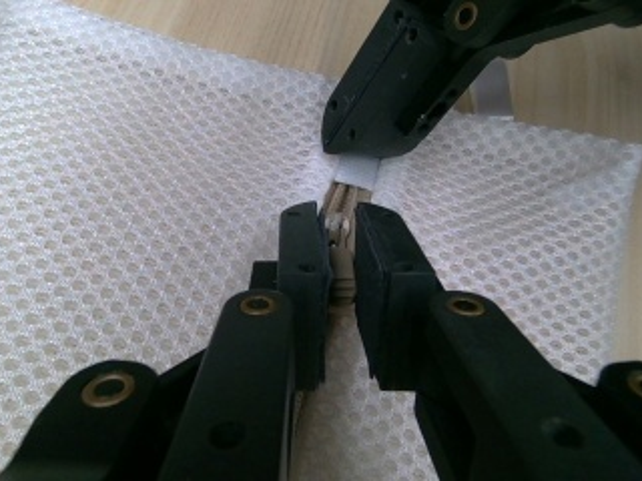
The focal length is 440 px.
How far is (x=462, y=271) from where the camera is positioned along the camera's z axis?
0.405ft

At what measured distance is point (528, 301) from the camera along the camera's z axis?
0.123 m

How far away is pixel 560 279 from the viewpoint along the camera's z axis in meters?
0.127

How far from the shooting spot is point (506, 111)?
0.482 feet

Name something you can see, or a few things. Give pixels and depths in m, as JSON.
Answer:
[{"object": "zipper slider", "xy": [342, 235], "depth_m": 0.109}]

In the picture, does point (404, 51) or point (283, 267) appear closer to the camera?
point (283, 267)

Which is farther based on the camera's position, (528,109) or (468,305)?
(528,109)

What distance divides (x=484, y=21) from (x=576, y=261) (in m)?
0.079

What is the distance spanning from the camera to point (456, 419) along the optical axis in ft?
0.213

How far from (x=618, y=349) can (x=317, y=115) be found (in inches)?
4.32

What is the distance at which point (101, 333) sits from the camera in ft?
0.339

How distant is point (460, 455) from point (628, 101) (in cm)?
15.4

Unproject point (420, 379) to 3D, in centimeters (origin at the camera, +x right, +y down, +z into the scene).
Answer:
(1.7, 2.4, 7.6)

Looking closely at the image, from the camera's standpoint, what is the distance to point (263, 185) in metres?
0.124

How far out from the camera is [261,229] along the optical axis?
4.69 inches

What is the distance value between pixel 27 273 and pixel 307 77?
9.8 cm

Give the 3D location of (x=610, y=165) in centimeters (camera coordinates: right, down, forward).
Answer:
(9.0, -2.3, 13.7)

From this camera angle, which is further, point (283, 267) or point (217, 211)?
point (217, 211)
